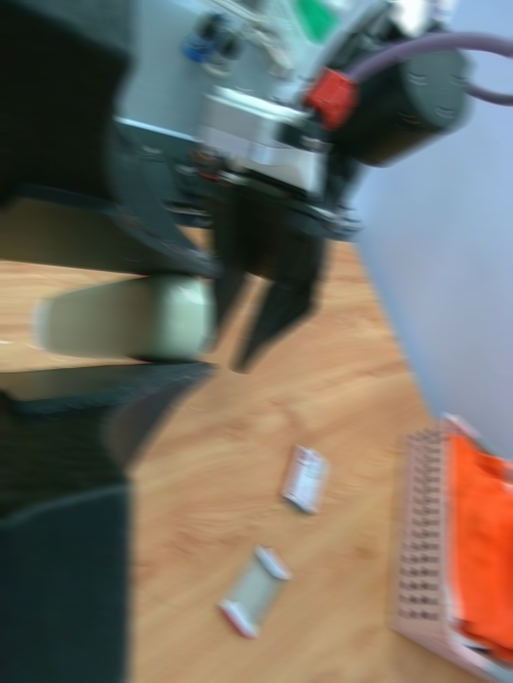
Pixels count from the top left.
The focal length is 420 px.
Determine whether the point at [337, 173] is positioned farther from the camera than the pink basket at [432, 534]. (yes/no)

No.

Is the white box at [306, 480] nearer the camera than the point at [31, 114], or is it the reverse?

The point at [31, 114].

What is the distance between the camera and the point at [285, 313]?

12.0 in.

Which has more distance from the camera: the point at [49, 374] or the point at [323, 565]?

The point at [323, 565].

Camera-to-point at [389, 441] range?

24.8 in.

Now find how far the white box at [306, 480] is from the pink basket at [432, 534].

7.2 in.

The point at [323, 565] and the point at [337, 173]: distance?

16.2 in.

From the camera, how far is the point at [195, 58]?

28.3 in.

